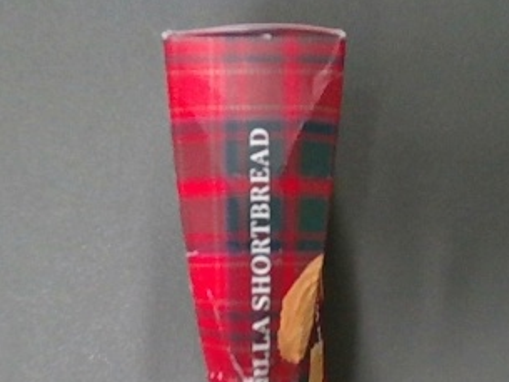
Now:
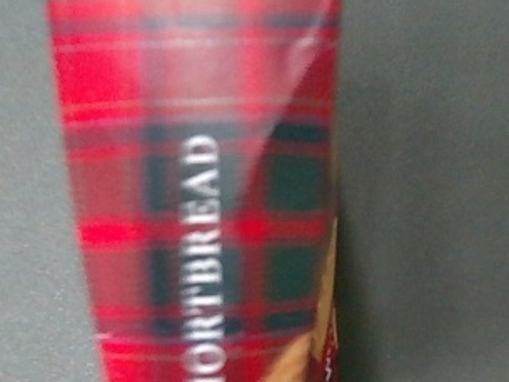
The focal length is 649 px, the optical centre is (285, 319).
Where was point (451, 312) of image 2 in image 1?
[413, 274]
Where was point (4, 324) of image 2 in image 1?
[61, 271]
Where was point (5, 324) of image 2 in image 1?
[63, 271]
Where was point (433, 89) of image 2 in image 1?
[403, 99]
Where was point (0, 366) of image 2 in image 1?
[57, 304]
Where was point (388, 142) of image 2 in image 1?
[367, 139]
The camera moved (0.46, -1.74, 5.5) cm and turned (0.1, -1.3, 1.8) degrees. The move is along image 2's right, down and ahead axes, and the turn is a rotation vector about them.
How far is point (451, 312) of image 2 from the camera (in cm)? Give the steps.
Same point in image 1: (413, 274)
Lens distortion: small
Without the rotation = (413, 274) rotated by (-0.1, 1.3, -1.8) degrees = (427, 271)
Parallax in y = 271 - 312 = -41 px
Pixels from centre = 271 - 319 = -48 px
Depth = (focal length · move down - pixels from centre · move ahead) / parallax = (649 · (-1.74) - (-48) · 5.5) / (-41) = (-1129.26 - (-264)) / (-41) = -865.26 / (-41) = 21.1 cm
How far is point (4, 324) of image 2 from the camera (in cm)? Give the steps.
Same point in image 1: (61, 271)
Lens distortion: small
Without the rotation = (61, 271) rotated by (-0.1, 1.3, -1.8) degrees = (76, 279)
Parallax in x = 76 - 4 = 72 px
Pixels from centre = 76 - 285 = -209 px
Depth = (focal length · move right - pixels from centre · move ahead) / parallax = (649 · 0.46 - (-209) · 5.5) / 72 = (298.54 - (-1149.5)) / 72 = 1448.04 / 72 = 20.1 cm
